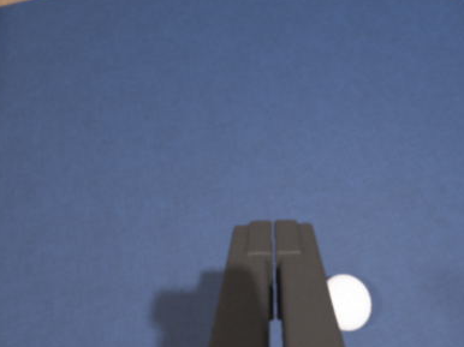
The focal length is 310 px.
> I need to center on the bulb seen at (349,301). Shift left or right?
Right.
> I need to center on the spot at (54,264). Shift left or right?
Left.
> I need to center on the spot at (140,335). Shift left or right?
Left.
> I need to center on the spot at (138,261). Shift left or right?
Left.
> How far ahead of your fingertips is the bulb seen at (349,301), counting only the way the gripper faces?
0.153 meters.
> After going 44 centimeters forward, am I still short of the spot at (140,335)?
No.
